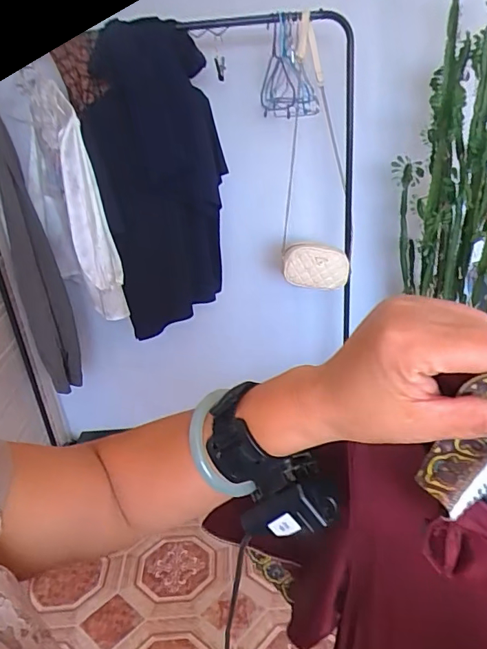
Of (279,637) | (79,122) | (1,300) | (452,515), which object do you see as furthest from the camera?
(1,300)

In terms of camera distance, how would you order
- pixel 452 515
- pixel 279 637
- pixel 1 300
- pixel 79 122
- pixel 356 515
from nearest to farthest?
pixel 452 515, pixel 356 515, pixel 79 122, pixel 279 637, pixel 1 300

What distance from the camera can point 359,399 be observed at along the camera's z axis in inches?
9.26

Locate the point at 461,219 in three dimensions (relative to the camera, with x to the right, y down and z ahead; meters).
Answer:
(0.554, -0.267, 1.224)

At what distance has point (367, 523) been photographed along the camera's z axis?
0.320 m

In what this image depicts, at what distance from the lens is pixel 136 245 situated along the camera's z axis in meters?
1.535

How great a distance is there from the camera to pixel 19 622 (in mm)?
228

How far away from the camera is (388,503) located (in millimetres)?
305

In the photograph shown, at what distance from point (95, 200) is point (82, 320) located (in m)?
0.722

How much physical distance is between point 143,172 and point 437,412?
130.9cm

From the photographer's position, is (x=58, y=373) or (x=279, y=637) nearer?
(x=279, y=637)

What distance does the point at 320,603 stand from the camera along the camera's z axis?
352 mm

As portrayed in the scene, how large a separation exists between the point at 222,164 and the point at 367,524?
1215 millimetres

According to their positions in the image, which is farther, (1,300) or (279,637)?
(1,300)

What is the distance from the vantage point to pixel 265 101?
4.415 ft

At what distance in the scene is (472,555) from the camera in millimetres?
224

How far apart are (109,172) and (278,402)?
128.3 cm

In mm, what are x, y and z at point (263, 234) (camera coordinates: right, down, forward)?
(66, -294, 1572)

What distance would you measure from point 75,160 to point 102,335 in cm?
81.6

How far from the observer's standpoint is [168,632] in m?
1.333

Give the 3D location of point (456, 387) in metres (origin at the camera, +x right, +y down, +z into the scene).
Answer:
(0.100, 0.029, 0.225)

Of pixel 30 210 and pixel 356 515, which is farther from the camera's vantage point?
pixel 30 210

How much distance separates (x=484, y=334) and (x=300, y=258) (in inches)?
44.80
